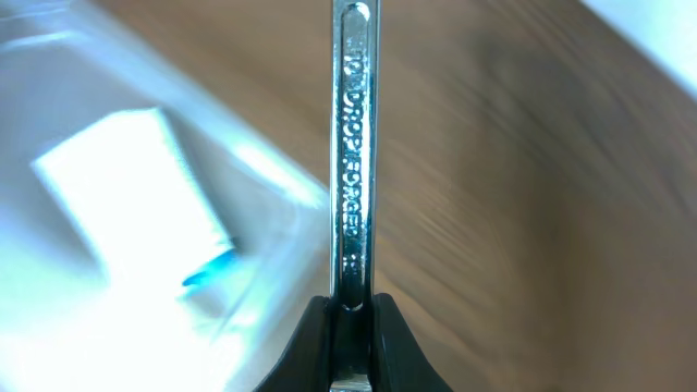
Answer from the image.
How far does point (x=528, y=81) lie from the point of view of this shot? 33.9 cm
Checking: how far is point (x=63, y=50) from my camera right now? 30.4 cm
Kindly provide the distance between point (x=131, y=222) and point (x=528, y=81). 38.2 cm
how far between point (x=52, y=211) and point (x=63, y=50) 14.0 cm
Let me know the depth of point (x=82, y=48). 30.5 cm
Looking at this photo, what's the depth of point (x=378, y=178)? 32.4 cm
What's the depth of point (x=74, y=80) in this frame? 30.3 cm
